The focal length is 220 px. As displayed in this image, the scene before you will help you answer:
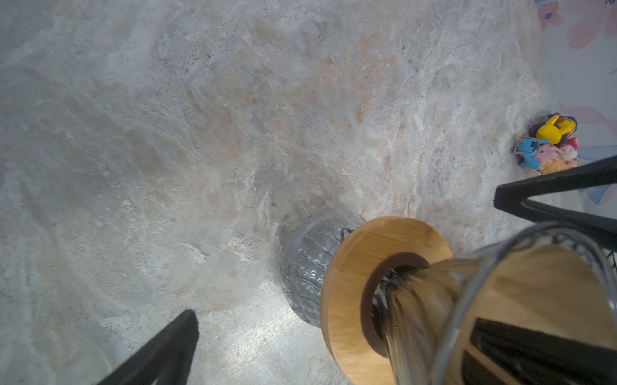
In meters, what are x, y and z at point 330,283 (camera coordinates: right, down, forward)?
(0.015, 0.045, 0.119)

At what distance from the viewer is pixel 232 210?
0.203 m

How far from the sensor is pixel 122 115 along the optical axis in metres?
0.174

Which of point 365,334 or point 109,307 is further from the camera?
point 109,307

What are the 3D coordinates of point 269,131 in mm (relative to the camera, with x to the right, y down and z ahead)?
(-34, -60, 212)

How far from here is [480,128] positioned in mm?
310

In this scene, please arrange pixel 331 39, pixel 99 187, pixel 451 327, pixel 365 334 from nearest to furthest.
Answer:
pixel 451 327, pixel 365 334, pixel 99 187, pixel 331 39

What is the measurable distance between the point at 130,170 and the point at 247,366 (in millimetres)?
197

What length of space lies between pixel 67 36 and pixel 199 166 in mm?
124

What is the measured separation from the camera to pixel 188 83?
0.188 meters

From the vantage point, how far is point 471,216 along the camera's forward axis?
30.8cm

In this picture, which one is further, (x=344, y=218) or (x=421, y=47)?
(x=421, y=47)

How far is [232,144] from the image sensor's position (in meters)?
0.201

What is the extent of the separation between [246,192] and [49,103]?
15.4cm

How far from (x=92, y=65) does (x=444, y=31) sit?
382 mm

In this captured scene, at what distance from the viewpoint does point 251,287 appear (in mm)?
210

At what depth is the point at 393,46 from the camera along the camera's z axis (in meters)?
0.258
